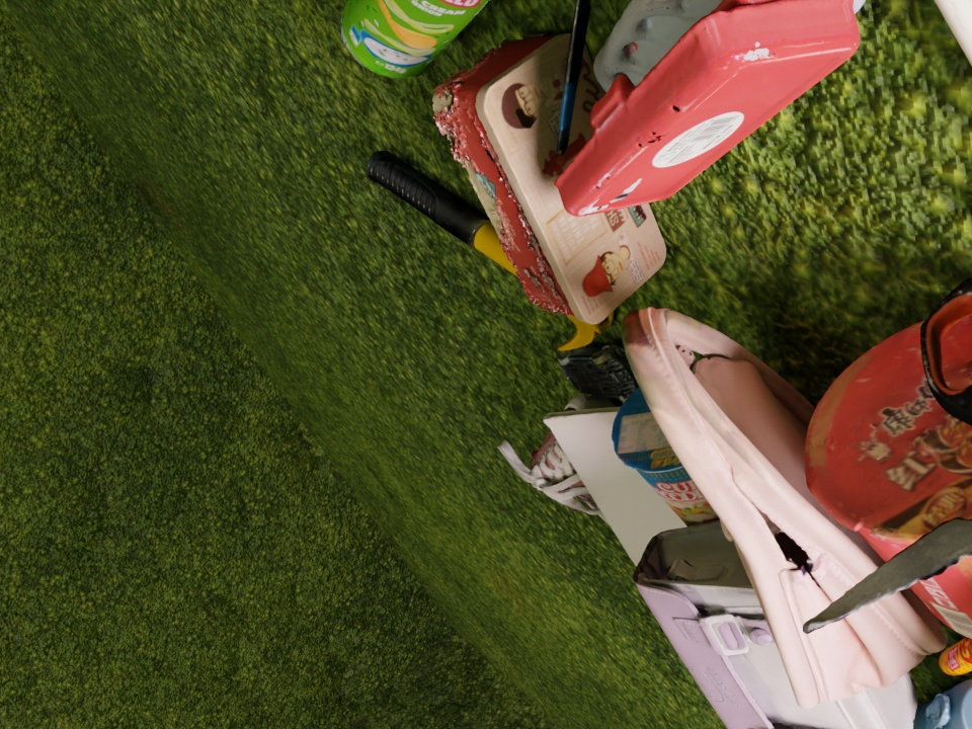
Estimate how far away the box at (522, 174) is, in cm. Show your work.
Opposite edges: (490, 51), (622, 302)
Real span ≈ 18.2 cm
Span in the image = sqrt((622 - 490)^2 + (302 - 51)^2) = 284 px
Focal length ≈ 930 px
Distance from the camera = focal length * real span / span in the image = 930 * 18.2 / 284 = 59.6 cm
